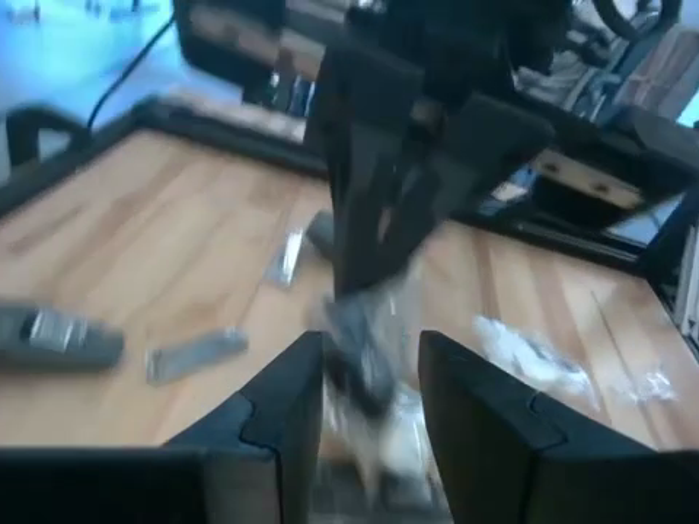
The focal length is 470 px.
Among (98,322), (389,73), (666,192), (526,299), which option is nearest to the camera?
(389,73)

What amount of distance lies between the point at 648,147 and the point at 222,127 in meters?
0.607

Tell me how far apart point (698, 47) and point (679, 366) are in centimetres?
398.9

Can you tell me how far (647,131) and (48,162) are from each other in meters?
0.541

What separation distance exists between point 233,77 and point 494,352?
0.319 m

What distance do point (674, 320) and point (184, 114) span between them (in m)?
0.697

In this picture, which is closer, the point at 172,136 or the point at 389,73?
the point at 389,73

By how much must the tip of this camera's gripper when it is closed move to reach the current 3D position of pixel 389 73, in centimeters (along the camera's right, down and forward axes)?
(0.5, -7.5, 2.8)

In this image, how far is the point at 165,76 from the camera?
305.6 cm

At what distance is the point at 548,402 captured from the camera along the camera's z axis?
2.84 inches

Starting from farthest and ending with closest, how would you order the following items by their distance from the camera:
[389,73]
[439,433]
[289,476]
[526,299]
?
[526,299] > [389,73] > [439,433] > [289,476]

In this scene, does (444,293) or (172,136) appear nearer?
(444,293)

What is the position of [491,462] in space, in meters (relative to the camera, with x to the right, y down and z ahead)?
(0.021, 0.030, 0.070)

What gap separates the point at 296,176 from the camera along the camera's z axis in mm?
631

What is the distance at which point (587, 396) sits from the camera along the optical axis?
1.407 feet

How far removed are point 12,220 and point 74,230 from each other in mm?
55

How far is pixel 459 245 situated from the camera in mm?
596

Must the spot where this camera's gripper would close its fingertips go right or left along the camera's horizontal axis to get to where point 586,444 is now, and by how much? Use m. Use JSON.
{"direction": "right", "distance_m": 0.023}

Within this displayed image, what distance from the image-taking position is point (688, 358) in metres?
0.523

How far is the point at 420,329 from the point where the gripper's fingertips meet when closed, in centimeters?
34.6

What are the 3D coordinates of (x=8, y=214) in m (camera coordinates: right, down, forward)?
(-0.321, -0.045, 0.429)

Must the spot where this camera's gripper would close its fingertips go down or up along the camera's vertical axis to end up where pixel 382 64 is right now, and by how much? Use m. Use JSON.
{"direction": "up", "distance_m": 0.077}

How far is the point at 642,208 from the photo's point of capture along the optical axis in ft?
0.561

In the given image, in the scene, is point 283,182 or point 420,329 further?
point 283,182

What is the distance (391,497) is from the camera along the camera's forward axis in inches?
11.66

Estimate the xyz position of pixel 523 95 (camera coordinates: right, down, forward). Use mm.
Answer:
(56, -54, 154)

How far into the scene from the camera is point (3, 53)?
2789 millimetres
